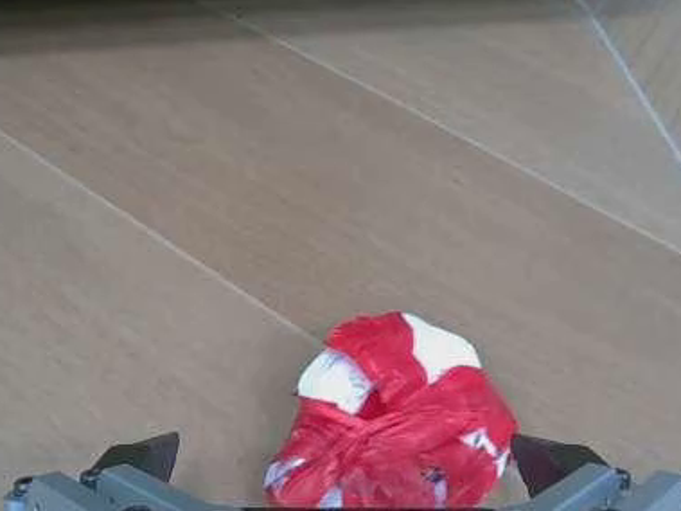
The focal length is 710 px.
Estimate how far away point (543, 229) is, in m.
0.322
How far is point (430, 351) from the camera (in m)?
0.248
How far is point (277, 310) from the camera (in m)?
0.289
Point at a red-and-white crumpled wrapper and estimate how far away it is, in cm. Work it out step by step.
Pixel: (392, 421)
Edges: (297, 410), (511, 410)
Size in pixels = 511 - 297 = 214 px
True size: about 7.4 cm
Depth = focal length * true size / size in pixels = 710 * 7.4 / 214 = 24.6 cm
